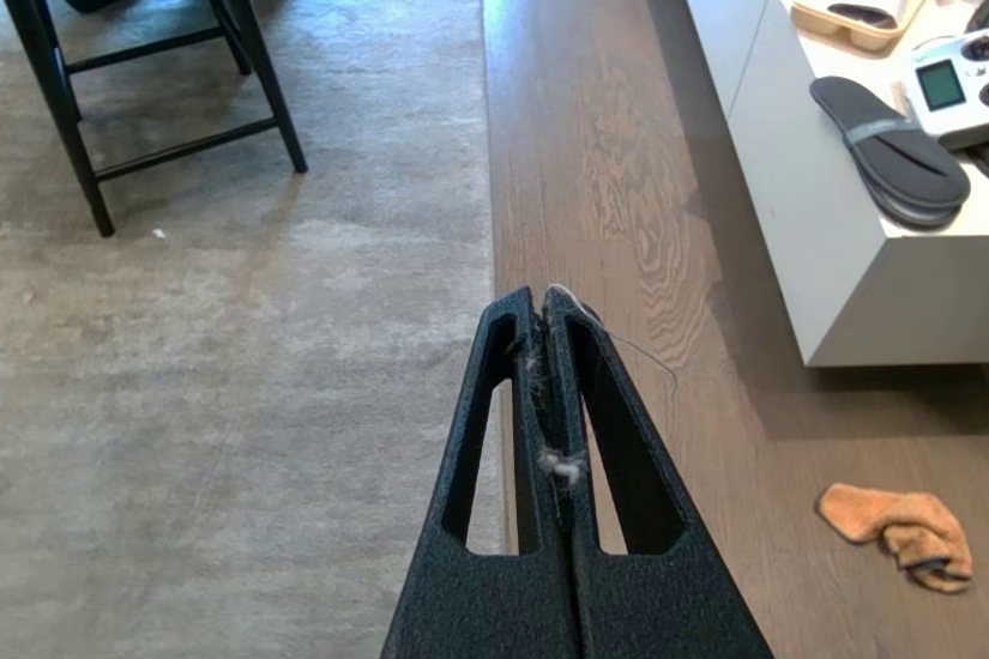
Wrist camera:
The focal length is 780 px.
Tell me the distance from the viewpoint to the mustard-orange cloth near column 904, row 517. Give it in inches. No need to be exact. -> 44 in
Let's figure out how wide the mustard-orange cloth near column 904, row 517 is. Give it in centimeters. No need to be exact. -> 10 cm
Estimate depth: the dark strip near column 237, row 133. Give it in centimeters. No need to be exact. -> 148 cm
